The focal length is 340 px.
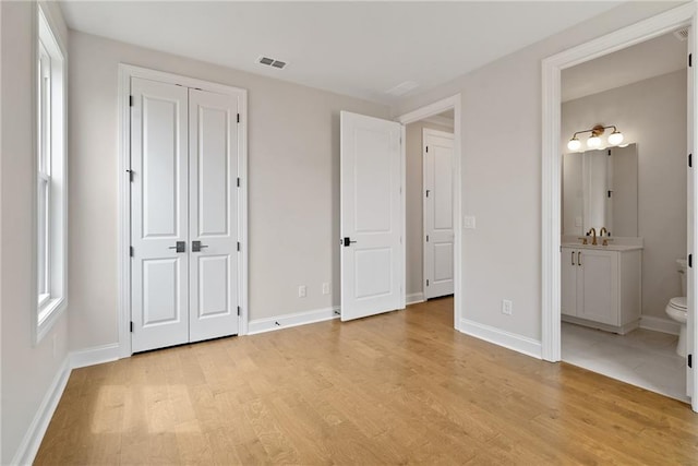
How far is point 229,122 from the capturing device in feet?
11.3

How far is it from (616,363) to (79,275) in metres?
4.42

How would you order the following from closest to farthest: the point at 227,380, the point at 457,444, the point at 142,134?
the point at 457,444 < the point at 227,380 < the point at 142,134

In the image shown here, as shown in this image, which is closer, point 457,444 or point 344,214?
point 457,444

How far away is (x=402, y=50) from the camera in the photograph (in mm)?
3139

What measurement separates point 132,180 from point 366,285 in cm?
266

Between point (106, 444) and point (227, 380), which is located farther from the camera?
point (227, 380)

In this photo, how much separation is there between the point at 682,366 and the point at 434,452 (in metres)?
2.38

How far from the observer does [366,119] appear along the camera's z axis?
418cm

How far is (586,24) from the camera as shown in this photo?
8.70 ft

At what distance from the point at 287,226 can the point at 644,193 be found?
394 centimetres

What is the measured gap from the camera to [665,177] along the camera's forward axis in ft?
11.8

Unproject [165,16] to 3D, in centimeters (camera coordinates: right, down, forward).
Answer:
(-139, -163, 260)

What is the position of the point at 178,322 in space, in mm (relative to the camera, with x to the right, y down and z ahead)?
(-1594, 835, 3219)

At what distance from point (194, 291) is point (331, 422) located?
196cm

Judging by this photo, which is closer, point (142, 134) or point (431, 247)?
point (142, 134)

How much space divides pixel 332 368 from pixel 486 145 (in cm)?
254

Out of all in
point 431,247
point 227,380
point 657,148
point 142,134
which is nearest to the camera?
point 227,380

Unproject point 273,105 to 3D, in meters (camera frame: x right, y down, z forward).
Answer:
(-0.82, -1.38, 3.73)

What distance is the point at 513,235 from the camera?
319cm

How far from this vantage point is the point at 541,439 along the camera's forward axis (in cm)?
183

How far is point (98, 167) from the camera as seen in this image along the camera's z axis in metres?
2.86

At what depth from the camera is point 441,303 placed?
4871mm
